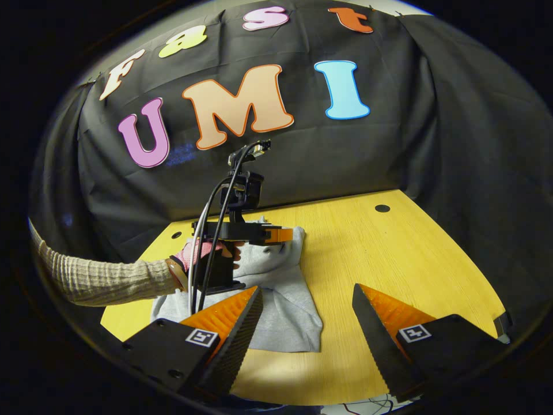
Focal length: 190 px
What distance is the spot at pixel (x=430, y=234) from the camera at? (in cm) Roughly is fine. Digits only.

40

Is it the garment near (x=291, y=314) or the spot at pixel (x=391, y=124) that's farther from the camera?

spot at pixel (x=391, y=124)

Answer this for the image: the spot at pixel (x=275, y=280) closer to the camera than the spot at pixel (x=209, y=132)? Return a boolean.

True

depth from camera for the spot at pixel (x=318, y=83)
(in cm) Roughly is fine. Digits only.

52

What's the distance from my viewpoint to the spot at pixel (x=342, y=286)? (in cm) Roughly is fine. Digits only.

34

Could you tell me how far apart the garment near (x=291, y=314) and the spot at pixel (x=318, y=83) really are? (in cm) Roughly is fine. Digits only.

79

